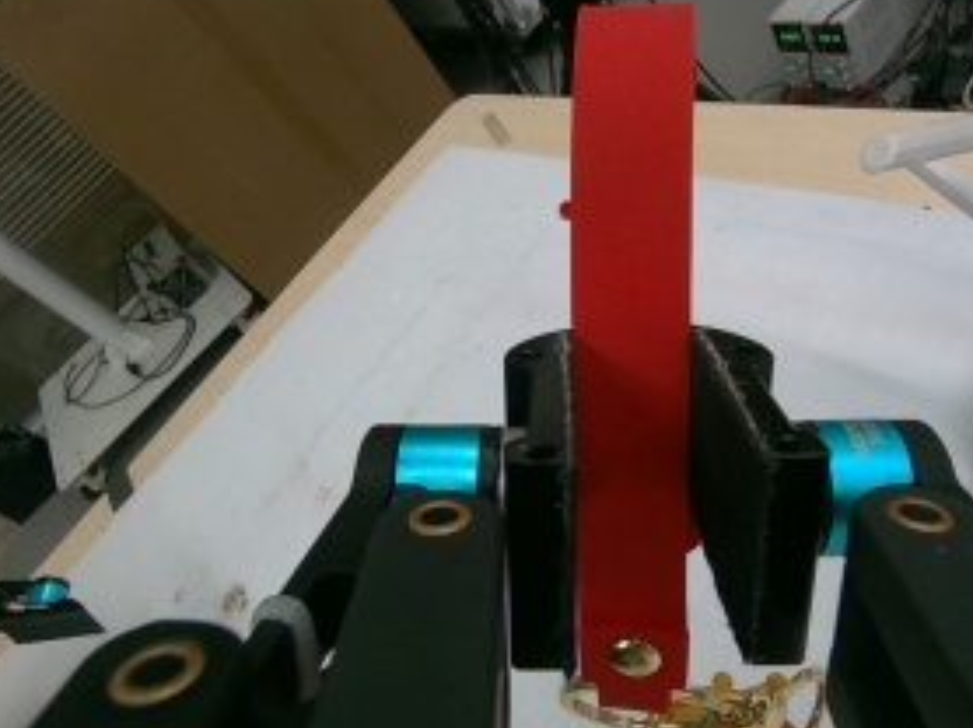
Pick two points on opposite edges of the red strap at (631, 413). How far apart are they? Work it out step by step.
Physical size ≈ 9.6 cm
Opposite edges: (631, 8), (631, 708)
Apparent size = 708 - 8 = 700 px
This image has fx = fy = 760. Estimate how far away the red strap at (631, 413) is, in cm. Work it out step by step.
Distance = focal length * physical size / apparent size = 760 * 9.6 / 700 = 10.4 cm
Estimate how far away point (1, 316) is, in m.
2.279
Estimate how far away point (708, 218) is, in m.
0.398
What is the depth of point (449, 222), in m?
0.537
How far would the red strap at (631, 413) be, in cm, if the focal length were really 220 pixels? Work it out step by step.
Distance = focal length * physical size / apparent size = 220 * 9.6 / 700 = 3.0 cm
